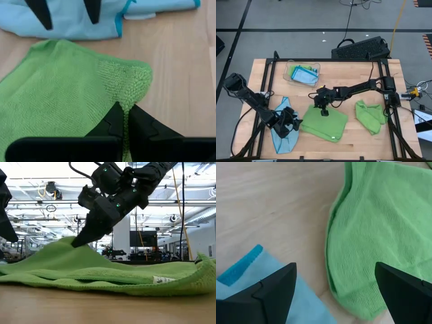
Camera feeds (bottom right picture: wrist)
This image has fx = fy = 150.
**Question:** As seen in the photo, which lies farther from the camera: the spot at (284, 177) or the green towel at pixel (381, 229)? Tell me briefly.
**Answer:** Looks like the green towel at pixel (381, 229).

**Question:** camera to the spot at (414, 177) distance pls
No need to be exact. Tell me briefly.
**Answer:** Approximately 24 cm.

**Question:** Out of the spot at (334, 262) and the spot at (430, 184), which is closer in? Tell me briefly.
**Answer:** Pretty sure it's the spot at (334, 262).

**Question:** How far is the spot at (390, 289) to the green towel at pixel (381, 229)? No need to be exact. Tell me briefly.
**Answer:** It's about 13 cm.

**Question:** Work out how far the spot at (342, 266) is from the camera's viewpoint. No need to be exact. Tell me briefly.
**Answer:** It's roughly 16 cm from the lens.

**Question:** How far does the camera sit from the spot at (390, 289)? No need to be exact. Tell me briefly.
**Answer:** Around 9 cm.

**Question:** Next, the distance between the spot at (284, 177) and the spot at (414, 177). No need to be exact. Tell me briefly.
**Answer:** approx 22 cm

